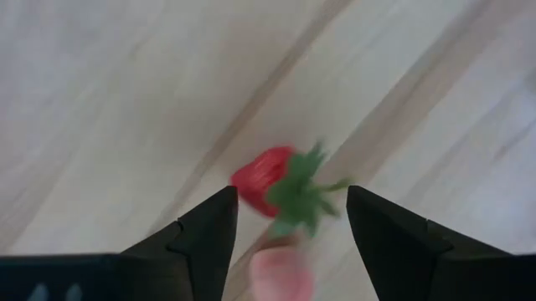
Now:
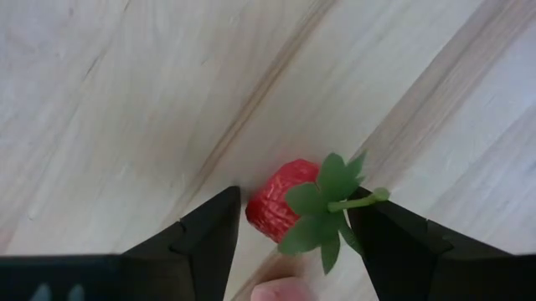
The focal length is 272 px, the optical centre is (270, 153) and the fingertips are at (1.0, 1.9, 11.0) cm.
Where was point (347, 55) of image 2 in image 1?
[344, 57]
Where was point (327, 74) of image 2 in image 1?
[327, 72]
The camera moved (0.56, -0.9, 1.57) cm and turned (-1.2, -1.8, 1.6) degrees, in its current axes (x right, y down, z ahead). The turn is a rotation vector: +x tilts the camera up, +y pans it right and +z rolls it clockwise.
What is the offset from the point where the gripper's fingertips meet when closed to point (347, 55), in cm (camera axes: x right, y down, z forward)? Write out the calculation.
In image 1: (344, 57)
Lens distortion: small
Corrected for the turn = (344, 57) rotated by (1.2, 1.8, -1.6) degrees = (351, 47)
Shift in y = 47 - 55 = -8 px, too small to triangulate
Depth ~ 9.4 cm
Right of the camera = (x - centre x) * depth / focal length = (347 - 270) * 9.4 / 272 = 2.7 cm
Down from the camera = (y - centre y) * depth / focal length = (55 - 153) * 9.4 / 272 = -3.4 cm
Offset = (right, down, depth) - fingertips = (2.7, -3.4, 9.4) - (1.0, 1.9, 11.0) = (1.7, -5.3, -1.6) cm
If I closed now, would that point be between the fingertips? no
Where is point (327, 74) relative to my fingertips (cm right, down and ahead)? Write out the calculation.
In image 1: (327, 72)
Lens distortion: small
Corrected for the turn = (327, 72) rotated by (1.2, 1.8, -1.6) degrees = (334, 63)
Shift in y = 63 - 74 = -11 px
Pixels from centre = 63 - 153 = -90 px
Depth = (focal length * move down - pixels from centre * move ahead) / shift = (272 * (-0.9) - (-90) * 1.57) / (-11) = (-244.8 - (-141.3)) / (-11) = -103.5 / (-11) = 9.4 cm
Right of the camera = (x - centre x) * depth / focal length = (327 - 270) * 9.4 / 272 = 2.0 cm
Down from the camera = (y - centre y) * depth / focal length = (74 - 153) * 9.4 / 272 = -2.7 cm
Offset = (right, down, depth) - fingertips = (2.0, -2.7, 9.4) - (1.0, 1.9, 11.0) = (1.0, -4.6, -1.6) cm
If I closed now, would that point be between the fingertips? no
